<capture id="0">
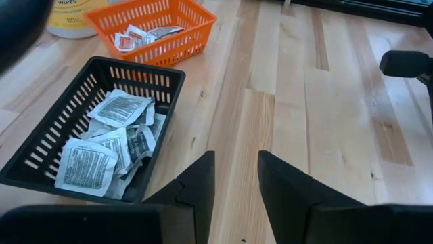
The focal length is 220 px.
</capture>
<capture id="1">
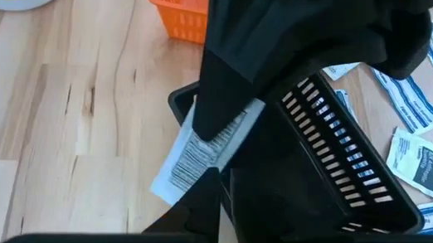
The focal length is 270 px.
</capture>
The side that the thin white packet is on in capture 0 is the left.
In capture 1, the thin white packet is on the right.
